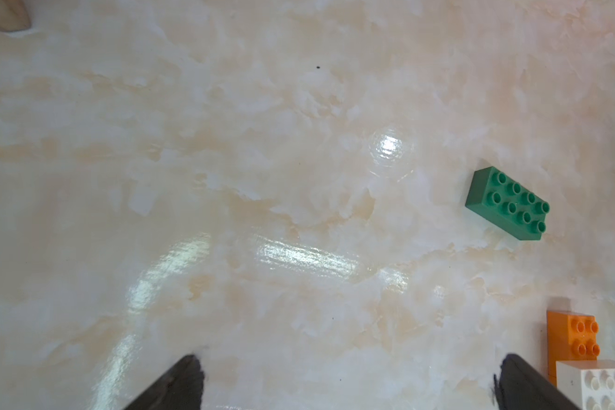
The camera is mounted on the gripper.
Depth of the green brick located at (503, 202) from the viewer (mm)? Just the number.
245
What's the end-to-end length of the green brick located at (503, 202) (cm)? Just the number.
6.9
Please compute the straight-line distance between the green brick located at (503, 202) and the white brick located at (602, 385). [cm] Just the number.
13.6
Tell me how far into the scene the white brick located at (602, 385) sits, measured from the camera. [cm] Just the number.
22.1
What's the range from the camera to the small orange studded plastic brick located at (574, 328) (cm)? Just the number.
24.8
